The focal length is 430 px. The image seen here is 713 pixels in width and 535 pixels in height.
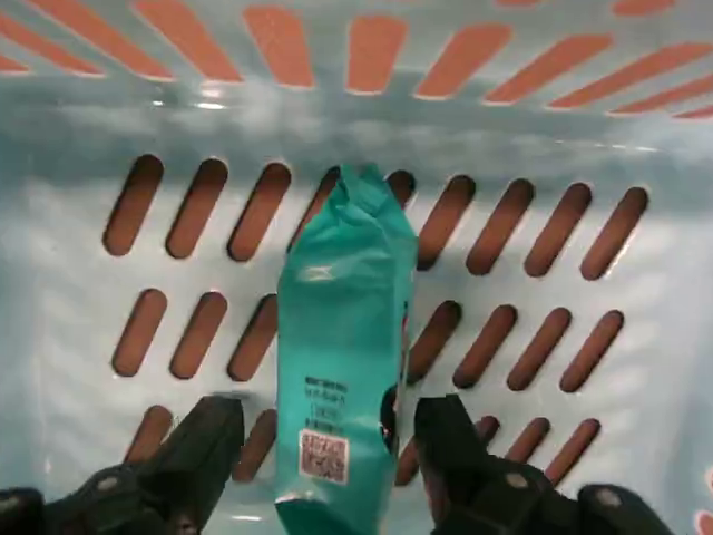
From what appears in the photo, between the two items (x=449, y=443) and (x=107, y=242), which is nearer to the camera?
(x=449, y=443)

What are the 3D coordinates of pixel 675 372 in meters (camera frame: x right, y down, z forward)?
(0.128, 0.041, 0.173)

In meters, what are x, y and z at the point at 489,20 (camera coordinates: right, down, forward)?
(0.022, -0.043, 0.074)

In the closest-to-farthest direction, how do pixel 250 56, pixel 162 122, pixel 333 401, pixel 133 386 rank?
pixel 250 56
pixel 333 401
pixel 162 122
pixel 133 386

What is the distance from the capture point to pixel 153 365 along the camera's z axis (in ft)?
0.536

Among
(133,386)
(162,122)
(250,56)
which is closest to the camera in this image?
(250,56)

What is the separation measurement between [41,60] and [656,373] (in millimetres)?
234

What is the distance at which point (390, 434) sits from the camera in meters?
0.120

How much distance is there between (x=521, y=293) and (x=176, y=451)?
0.127 meters

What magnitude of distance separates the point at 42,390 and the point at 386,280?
5.59 inches

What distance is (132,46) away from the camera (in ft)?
0.316

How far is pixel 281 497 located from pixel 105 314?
0.302ft

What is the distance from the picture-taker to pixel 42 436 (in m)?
0.164

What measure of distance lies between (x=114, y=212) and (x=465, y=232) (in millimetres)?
125

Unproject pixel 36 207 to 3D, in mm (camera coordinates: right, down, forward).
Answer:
(-111, -22, 146)

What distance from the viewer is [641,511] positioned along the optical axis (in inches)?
3.14

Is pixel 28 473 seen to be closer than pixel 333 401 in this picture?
No

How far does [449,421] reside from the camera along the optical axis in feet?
0.390

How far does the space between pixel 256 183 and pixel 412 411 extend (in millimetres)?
107

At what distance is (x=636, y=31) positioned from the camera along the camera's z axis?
7.4 centimetres

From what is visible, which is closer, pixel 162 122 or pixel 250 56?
pixel 250 56

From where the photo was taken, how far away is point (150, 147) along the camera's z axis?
145 millimetres

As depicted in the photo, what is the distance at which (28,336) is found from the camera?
15.4 centimetres
